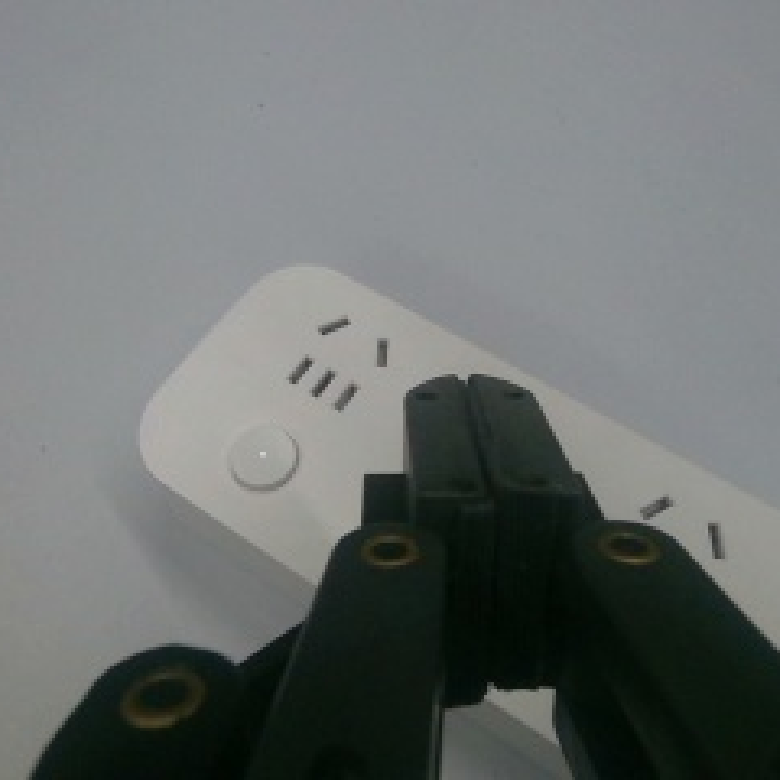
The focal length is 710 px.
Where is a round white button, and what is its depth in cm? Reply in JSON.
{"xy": [261, 456], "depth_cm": 15.1}
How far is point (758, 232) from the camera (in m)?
0.226
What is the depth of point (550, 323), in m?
0.209
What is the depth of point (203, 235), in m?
0.222
